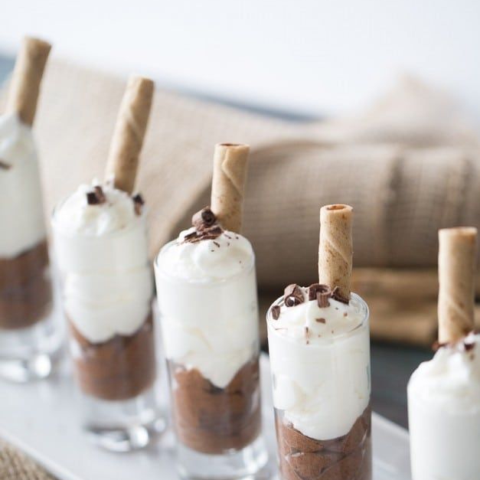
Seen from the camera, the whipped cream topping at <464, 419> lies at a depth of 0.539 m.
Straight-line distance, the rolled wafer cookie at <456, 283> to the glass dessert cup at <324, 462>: 0.106 m.
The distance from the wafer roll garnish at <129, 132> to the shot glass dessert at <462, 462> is 0.220 m.
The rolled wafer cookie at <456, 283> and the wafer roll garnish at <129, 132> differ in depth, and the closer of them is the rolled wafer cookie.
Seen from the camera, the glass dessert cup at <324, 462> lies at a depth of 0.609 m.
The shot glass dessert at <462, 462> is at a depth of 0.548 m.
